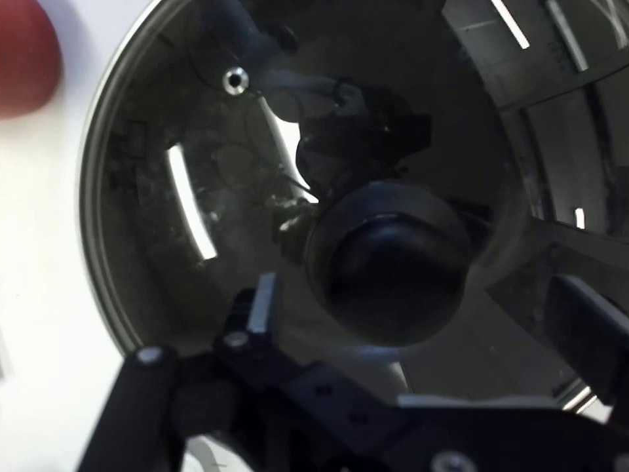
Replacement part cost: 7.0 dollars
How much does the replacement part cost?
7.0 dollars

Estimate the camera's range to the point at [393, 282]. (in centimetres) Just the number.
15.0

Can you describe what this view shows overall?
A round, shiny, dark-looking glass lid with a metal rim and a black knob fills most of the view, reflecting bright strips of light. Black gripper parts reach in along the bottom and right edges. Part of a red rounded object is visible in the top left corner, next to a white surface.

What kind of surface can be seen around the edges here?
It is a plain white surface.

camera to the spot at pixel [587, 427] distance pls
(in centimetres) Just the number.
9.0

